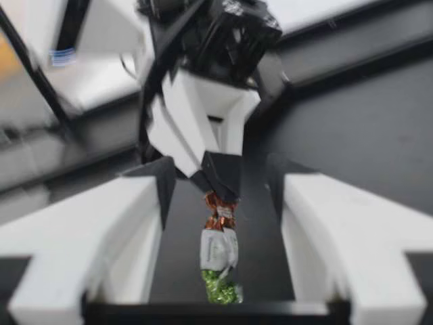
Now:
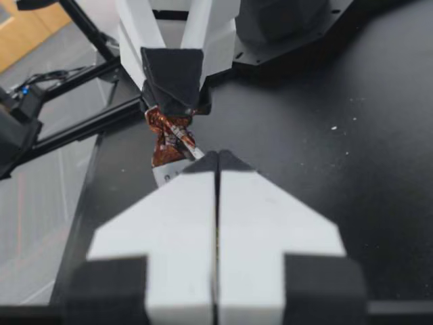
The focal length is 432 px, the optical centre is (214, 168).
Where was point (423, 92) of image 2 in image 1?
[339, 164]
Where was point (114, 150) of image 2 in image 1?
hidden
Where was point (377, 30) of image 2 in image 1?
[303, 114]
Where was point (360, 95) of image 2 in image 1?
[291, 164]
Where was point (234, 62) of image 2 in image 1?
hidden
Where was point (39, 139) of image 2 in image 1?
out of view
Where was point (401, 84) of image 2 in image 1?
[322, 157]
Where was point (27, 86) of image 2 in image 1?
out of view
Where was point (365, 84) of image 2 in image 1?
[295, 156]
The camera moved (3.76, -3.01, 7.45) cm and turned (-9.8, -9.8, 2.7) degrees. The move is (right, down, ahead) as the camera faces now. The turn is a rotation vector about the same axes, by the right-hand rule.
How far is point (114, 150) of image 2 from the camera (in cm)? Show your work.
Match in image 1: hidden, so can't triangulate
Depth ≈ 65.8 cm
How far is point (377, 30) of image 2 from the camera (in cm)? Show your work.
Match in image 1: (303, 114)
Lens distortion: small
With the camera's turn undone = (303, 114) rotated by (9.8, 9.8, -2.7) degrees = (384, 25)
Shift in x = 384 - 377 = 7 px, too small to triangulate
Depth ≈ 53.3 cm
